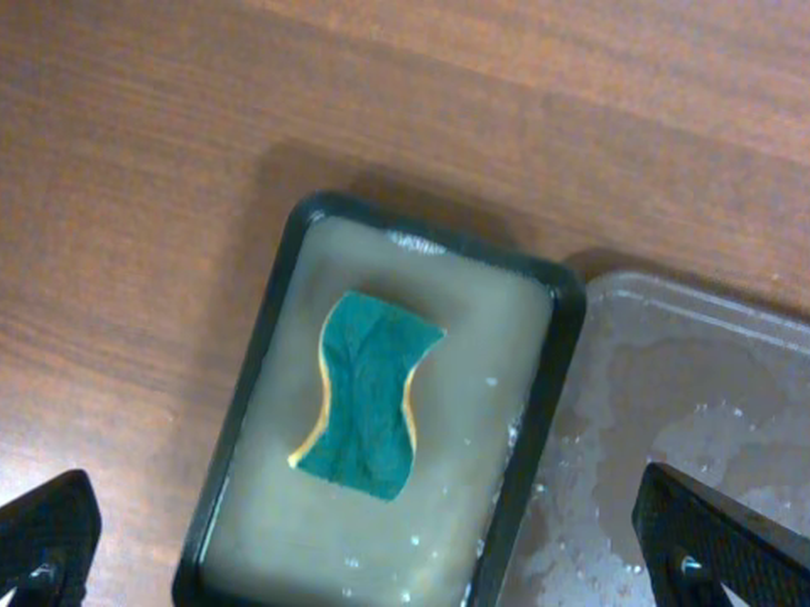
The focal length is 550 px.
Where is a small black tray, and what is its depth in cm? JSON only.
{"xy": [252, 365], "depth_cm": 35.6}
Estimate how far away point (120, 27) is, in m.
0.374
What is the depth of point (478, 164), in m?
0.377
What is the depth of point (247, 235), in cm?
36.8
